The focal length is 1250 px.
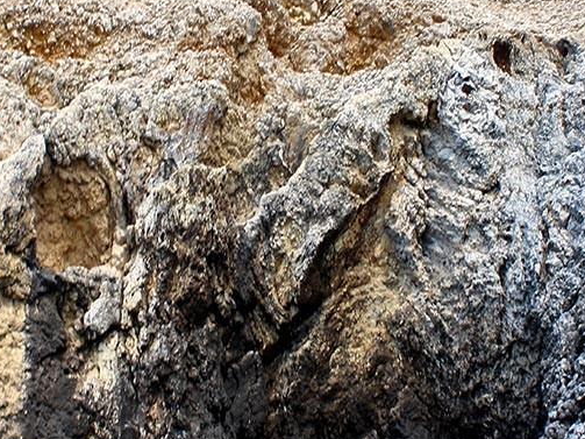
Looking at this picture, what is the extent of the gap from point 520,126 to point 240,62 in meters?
3.33

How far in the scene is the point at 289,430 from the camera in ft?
45.1

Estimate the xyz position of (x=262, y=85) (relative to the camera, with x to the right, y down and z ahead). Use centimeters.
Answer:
(-36, -159, 1481)

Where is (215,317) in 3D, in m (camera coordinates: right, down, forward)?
(-0.82, 1.05, 13.38)

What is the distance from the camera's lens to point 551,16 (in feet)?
52.4

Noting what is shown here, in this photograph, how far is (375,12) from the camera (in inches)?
603

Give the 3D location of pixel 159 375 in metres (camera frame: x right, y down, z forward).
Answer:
(-1.39, 1.63, 13.03)

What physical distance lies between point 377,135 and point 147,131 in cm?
250

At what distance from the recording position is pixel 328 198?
1324 cm

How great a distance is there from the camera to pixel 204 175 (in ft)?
43.9

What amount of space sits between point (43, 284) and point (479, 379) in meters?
4.63

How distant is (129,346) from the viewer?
12904 millimetres

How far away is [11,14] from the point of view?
48.5 feet

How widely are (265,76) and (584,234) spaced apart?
169 inches

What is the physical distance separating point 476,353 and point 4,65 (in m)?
6.12

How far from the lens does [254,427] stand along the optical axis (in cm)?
1364

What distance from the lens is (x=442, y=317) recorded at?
13112 mm

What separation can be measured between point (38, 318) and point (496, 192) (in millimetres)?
5011
